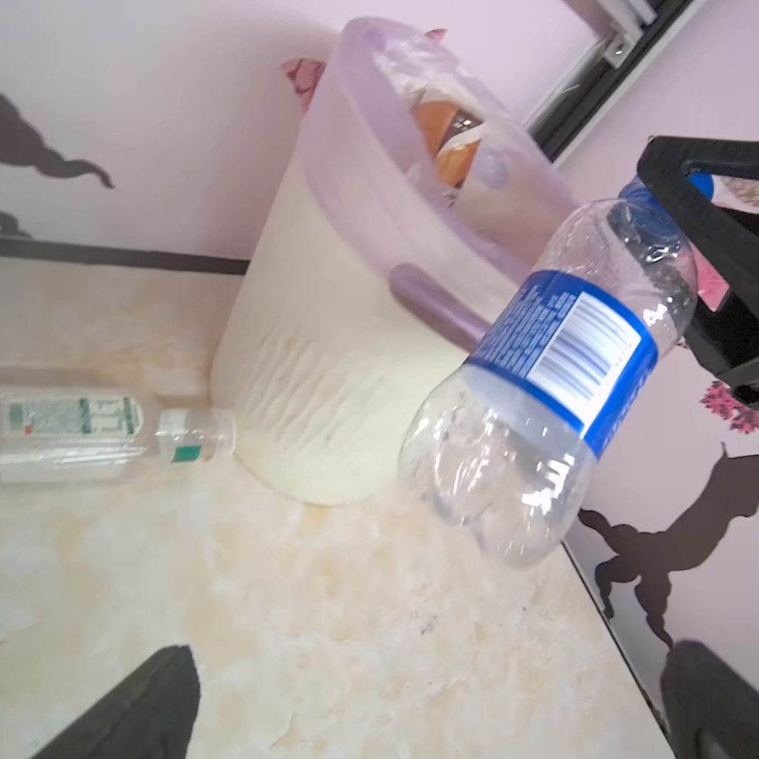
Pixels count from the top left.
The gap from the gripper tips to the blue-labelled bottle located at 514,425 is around 8 cm.
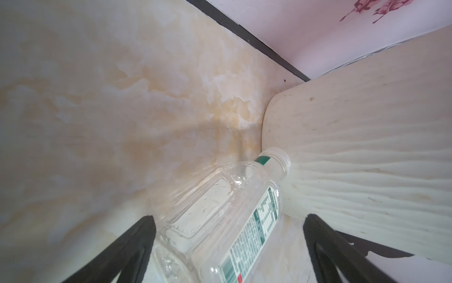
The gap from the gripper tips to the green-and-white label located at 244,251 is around 2 cm.
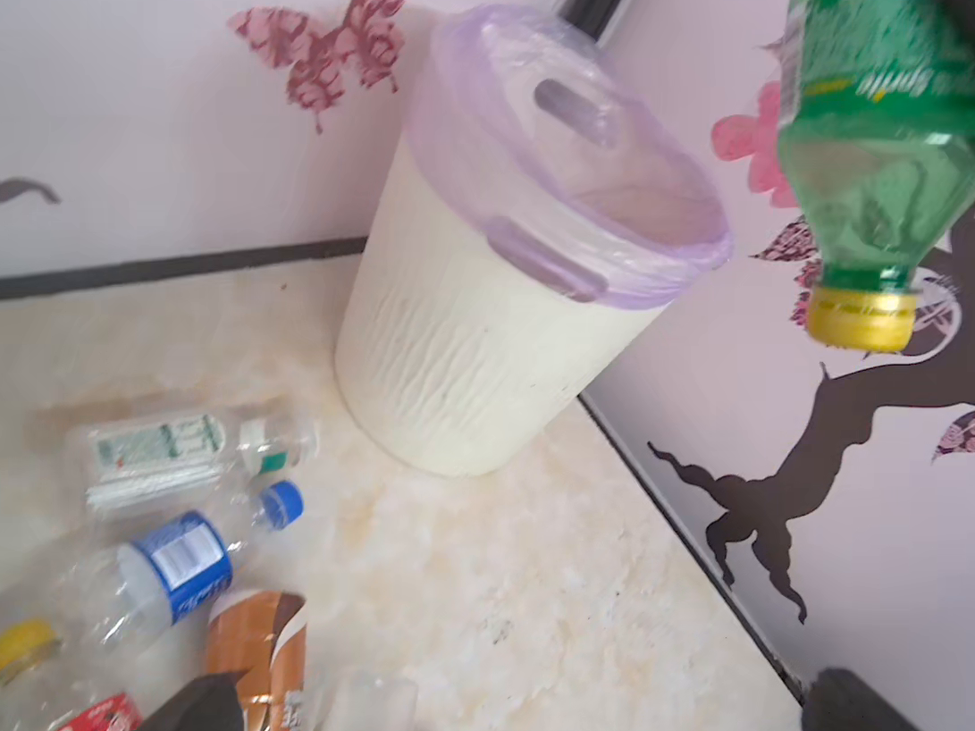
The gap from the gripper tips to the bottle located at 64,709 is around 34 cm.
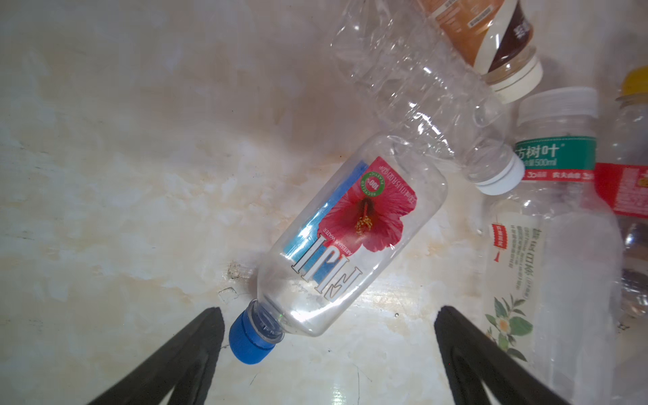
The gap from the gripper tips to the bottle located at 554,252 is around 16 cm.
